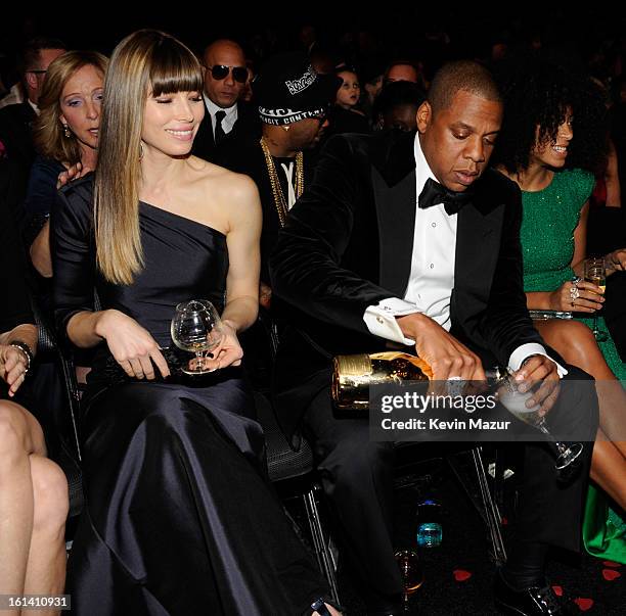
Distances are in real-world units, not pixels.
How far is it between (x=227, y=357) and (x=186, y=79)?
2.90 feet

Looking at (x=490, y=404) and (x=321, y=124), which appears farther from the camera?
(x=321, y=124)

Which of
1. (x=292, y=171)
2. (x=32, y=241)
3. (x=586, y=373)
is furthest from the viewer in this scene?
(x=292, y=171)

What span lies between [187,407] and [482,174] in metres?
1.30

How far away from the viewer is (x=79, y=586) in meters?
2.15

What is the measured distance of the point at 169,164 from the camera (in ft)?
8.61

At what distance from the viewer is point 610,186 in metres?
3.97

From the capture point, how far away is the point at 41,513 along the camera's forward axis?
208 cm

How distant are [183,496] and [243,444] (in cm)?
25

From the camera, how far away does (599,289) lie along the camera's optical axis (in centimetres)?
282

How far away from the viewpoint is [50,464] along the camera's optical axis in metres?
2.13

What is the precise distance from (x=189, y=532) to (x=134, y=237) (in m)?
0.95

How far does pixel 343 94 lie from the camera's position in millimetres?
5633

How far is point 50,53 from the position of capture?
406 centimetres

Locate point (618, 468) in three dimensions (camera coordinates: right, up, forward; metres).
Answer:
(1.01, -0.53, 2.61)

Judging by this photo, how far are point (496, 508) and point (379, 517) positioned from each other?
2.15 ft

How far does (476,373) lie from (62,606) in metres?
1.26

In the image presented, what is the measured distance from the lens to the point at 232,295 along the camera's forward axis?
267cm

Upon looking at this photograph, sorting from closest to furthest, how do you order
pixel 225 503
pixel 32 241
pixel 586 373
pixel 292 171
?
pixel 225 503
pixel 586 373
pixel 32 241
pixel 292 171

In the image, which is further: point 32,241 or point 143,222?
point 32,241

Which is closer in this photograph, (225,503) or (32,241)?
(225,503)

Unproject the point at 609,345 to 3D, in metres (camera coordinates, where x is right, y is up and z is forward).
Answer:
(1.15, -0.15, 3.07)

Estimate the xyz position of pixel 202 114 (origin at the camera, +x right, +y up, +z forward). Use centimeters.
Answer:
(-35, 61, 247)
